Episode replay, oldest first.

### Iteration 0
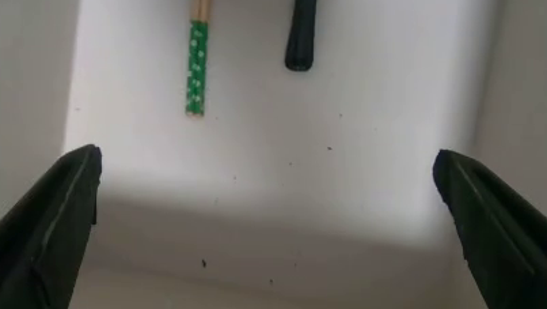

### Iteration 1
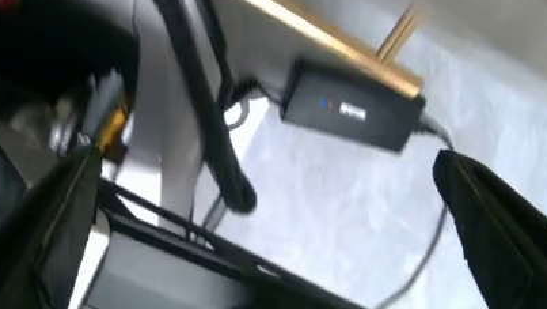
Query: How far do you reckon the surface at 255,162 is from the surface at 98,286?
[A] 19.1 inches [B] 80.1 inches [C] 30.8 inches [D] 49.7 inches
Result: A
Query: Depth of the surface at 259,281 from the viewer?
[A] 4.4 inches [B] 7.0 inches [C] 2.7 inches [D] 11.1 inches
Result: D
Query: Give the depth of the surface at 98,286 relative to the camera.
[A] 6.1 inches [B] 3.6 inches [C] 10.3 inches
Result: C

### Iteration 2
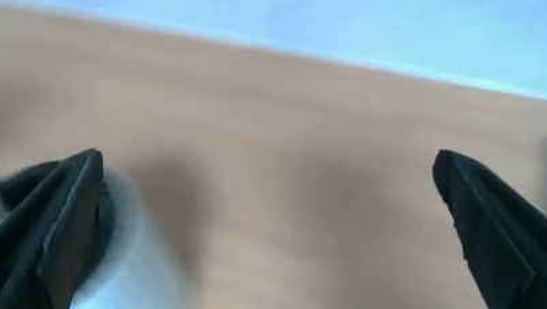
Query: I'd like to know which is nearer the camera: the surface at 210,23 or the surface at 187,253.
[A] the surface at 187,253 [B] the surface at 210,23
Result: A
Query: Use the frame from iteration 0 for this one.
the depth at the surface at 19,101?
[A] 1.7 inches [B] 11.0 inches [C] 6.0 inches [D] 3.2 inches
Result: B
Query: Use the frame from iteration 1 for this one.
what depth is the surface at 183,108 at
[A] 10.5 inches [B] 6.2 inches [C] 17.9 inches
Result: C
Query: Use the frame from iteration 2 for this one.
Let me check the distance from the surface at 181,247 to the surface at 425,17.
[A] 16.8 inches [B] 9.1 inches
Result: A
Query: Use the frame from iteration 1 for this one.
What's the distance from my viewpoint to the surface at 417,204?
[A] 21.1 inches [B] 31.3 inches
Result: B
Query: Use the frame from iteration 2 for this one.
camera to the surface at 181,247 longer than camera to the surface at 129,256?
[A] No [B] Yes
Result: B
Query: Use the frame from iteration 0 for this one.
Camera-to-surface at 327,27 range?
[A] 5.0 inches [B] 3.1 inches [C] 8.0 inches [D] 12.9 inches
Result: D
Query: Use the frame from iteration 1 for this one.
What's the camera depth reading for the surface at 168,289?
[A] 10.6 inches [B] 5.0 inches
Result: A
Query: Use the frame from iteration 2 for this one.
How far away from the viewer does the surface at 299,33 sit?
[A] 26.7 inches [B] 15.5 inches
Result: A
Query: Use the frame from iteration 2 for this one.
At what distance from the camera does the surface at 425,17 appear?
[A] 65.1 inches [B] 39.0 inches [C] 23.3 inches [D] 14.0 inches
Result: C
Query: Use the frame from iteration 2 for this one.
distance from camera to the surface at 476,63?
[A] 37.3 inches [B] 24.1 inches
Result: B
